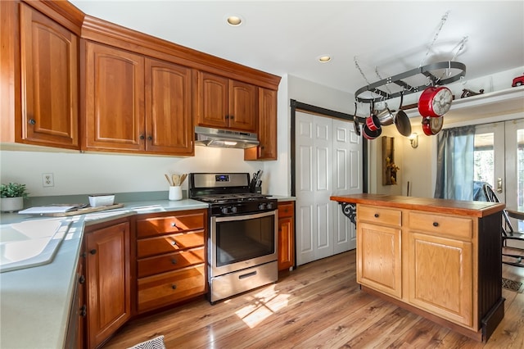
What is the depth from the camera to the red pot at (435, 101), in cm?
211.9
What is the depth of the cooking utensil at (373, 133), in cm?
272.3
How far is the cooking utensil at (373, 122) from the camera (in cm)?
262.4
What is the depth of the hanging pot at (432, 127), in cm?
244.6
